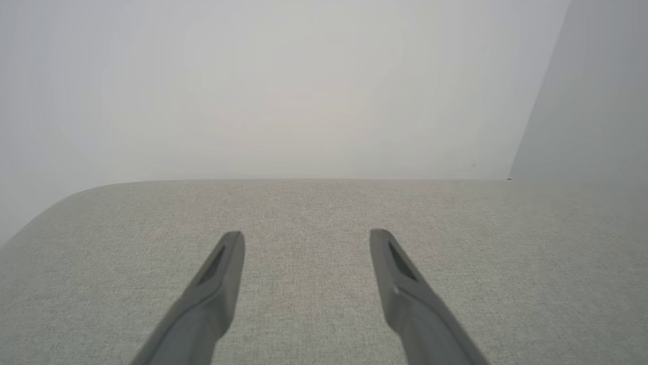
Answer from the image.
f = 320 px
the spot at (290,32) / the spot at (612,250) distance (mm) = 581
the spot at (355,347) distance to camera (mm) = 239
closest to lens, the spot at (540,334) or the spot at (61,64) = spot at (540,334)
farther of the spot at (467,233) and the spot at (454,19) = spot at (454,19)
